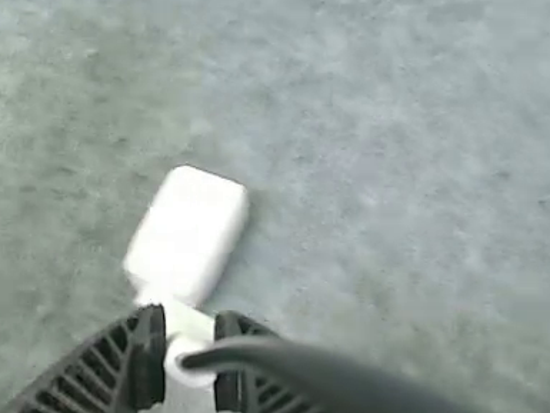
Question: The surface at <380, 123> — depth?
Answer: 282mm.

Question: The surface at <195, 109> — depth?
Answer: 282mm.

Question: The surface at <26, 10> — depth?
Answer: 305mm.

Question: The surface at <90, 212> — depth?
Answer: 261mm.

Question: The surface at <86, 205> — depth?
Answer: 262mm.

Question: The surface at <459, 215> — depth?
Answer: 264mm.

